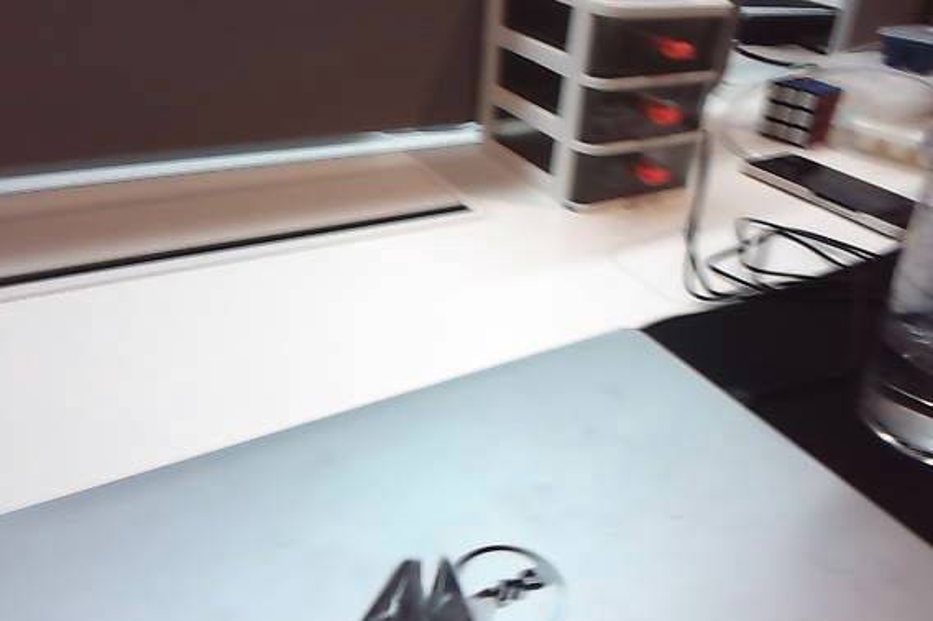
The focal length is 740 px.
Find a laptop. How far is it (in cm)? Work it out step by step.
Position in the image: (616, 501)
Edges: (30, 508), (876, 508)
Size in pixels = 876 − 30 = 846 px
True size ≈ 32.7 cm
Depth = focal length × true size ÷ size in pixels = 740 × 32.7 ÷ 846 = 28.6 cm
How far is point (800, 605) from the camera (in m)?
0.265
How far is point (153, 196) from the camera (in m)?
0.552
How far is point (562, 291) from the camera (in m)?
0.485
